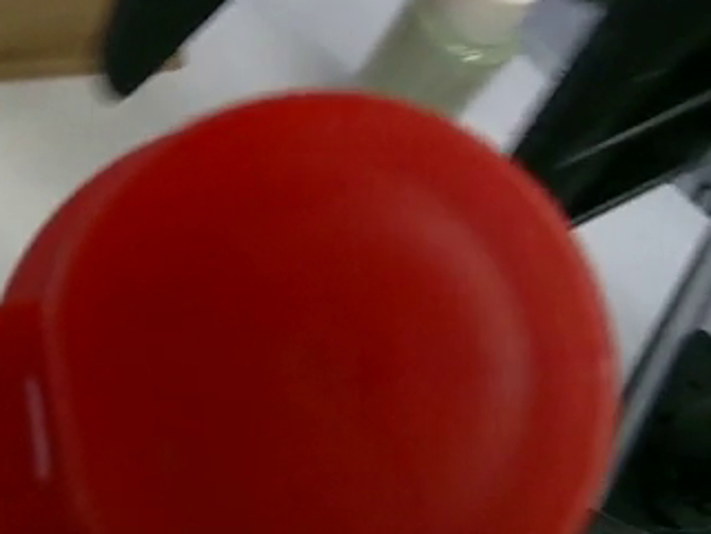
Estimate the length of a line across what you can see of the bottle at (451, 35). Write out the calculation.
Actual size: about 6.0 cm
Opposite edges: (406, 5), (496, 66)
Apparent size = sqrt((496 - 406)^2 + (66 - 5)^2) = 109 px
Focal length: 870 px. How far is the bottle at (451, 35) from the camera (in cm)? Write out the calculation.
Depth = focal length * actual size / apparent size = 870 * 6.0 / 109 = 47.9 cm
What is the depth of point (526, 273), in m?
0.057
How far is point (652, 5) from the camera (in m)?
0.137
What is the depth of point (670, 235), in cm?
64.2
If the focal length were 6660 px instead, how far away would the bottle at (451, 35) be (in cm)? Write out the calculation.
Depth = focal length * actual size / apparent size = 6660 * 6.0 / 109 = 366.6 cm
